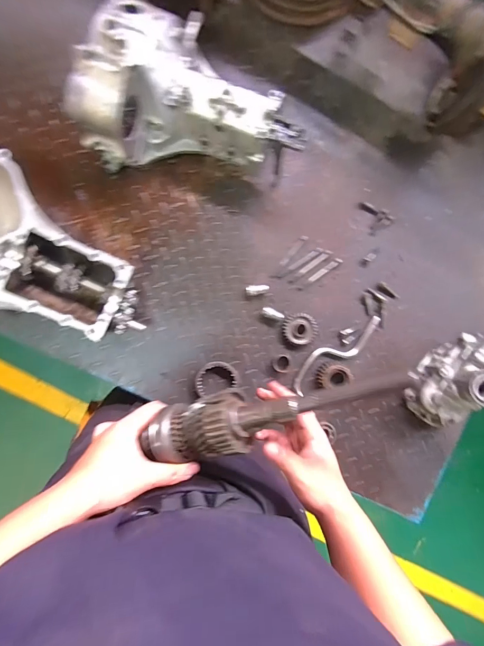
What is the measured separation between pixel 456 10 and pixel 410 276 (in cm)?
44.0

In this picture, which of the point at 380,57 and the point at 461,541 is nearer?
the point at 380,57

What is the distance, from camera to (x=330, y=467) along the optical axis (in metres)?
0.401

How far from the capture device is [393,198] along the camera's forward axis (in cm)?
76.3

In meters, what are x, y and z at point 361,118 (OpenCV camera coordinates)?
(0.248, -0.421, 0.739)

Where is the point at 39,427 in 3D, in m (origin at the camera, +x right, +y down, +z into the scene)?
(-1.056, 0.553, 1.842)

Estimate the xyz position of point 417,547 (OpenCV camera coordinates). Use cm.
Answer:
(78.8, 100.5, 148.4)

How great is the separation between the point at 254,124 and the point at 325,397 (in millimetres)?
496

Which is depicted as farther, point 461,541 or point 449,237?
point 461,541

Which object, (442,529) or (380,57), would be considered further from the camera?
(442,529)

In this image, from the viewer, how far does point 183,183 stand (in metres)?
0.717

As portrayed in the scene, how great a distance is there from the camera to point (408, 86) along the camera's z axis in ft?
2.442

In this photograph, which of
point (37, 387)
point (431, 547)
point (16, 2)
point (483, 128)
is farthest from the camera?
point (431, 547)

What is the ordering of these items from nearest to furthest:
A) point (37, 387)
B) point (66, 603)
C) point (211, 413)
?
point (66, 603)
point (211, 413)
point (37, 387)

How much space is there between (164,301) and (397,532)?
154.5 cm

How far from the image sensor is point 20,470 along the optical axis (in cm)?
173.3

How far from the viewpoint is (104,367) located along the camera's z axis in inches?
27.03

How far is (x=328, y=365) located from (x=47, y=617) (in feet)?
1.943

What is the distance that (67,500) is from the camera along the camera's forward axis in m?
0.348

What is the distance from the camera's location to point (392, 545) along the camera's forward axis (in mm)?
1517

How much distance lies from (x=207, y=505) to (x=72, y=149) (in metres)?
0.676

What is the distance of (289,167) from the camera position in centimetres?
72.0

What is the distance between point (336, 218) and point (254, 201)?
6.92 inches
